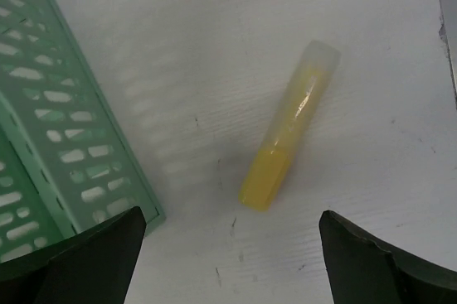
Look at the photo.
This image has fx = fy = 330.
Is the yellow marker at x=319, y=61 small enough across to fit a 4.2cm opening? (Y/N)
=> Y
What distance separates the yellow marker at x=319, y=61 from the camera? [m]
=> I'd say 0.212m.
